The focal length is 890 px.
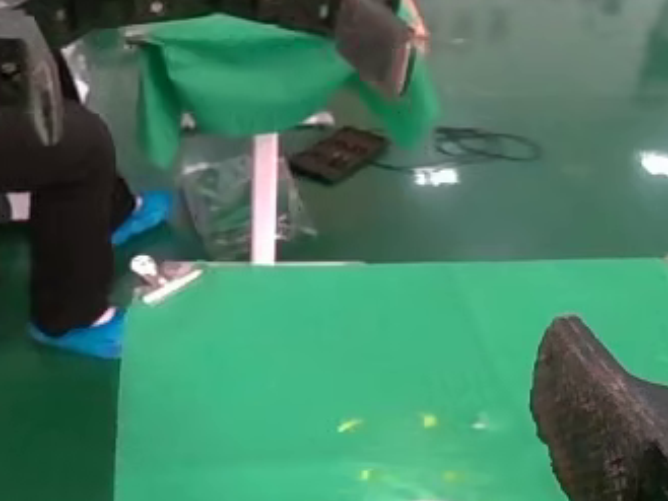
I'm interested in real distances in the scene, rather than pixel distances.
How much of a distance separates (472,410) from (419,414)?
0.146 feet

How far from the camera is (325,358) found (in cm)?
80.4

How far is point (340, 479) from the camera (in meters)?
0.683

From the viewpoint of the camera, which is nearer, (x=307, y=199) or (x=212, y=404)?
(x=212, y=404)

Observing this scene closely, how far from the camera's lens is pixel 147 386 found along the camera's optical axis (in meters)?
0.754

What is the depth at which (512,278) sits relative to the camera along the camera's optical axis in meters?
0.935

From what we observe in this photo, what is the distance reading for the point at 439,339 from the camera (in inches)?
33.03

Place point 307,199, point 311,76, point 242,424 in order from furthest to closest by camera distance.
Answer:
1. point 307,199
2. point 311,76
3. point 242,424

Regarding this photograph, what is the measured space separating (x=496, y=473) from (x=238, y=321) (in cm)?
27.5

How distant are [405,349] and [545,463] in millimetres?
165

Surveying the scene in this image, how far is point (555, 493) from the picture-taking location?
68.9cm

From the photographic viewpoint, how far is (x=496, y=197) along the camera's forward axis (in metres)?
2.822

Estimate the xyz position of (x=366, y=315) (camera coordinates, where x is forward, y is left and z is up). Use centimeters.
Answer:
(86.3, -2.8, -6.3)

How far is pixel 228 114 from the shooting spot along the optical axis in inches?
75.64

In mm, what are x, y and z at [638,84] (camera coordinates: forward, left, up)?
(3541, -1108, 614)

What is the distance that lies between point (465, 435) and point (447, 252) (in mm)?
1833

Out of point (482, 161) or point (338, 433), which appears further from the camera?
point (482, 161)

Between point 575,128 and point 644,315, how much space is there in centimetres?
241.9

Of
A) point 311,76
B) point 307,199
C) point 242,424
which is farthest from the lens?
point 307,199

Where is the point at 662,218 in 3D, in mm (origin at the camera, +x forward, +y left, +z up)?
(2739, -928, 89)

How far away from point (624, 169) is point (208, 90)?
160.0cm

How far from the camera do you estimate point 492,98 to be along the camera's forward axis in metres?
3.413
